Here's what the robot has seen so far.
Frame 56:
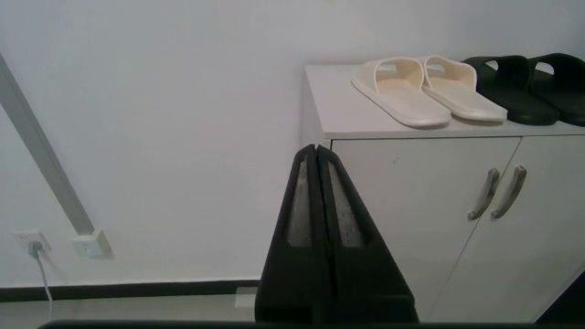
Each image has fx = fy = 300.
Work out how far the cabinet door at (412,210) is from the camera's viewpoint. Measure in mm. The depth is 382 millimeters.
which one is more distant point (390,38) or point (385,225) I'd go with point (390,38).
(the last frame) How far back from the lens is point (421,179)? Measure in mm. Point (421,179) sits about 354 millimeters away.
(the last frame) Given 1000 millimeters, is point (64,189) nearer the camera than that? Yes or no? Yes
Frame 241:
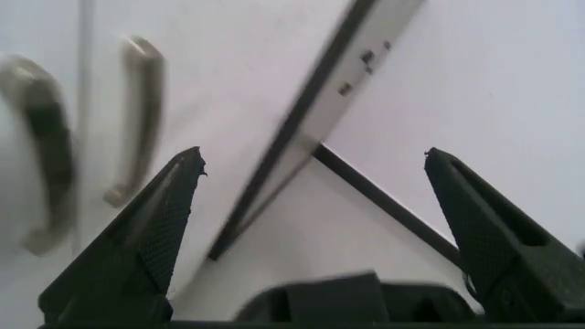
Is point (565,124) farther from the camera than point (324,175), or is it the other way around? It would be point (324,175).
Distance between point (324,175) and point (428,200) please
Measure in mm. About 412 millimeters apart.
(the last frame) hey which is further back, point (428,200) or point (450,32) It would be point (428,200).
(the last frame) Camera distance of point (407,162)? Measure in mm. About 1121 millimeters.
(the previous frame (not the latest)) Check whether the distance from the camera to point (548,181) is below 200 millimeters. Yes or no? No
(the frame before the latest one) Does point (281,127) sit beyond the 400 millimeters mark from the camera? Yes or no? Yes
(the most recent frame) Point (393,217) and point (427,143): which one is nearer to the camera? That's point (427,143).
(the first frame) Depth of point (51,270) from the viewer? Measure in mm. Its depth is about 773 millimeters.
